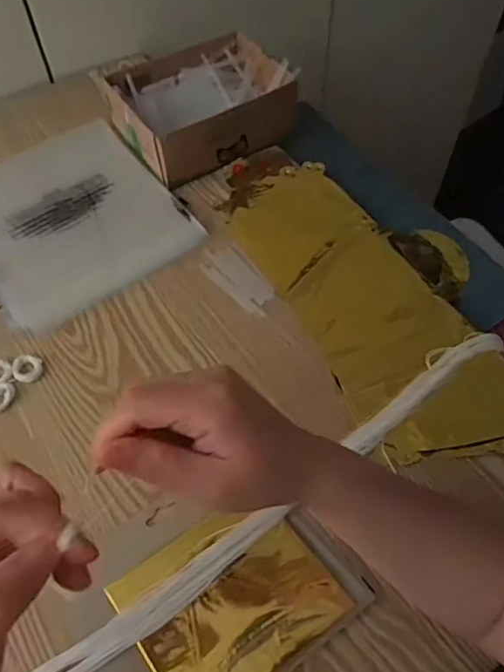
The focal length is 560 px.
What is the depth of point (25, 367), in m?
0.506
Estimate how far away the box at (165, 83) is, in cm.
64.7
